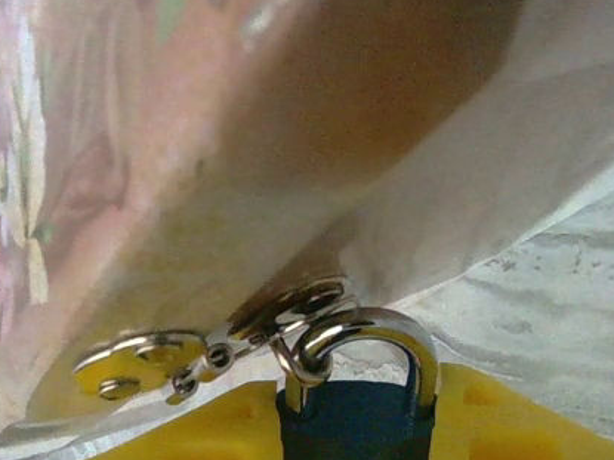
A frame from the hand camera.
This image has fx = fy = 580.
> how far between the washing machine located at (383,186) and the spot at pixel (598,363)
Washing machine not found
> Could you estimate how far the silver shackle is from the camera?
Approximately 8.0cm
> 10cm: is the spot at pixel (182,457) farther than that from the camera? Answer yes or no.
No
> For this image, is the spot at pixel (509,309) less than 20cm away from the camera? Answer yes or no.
Yes
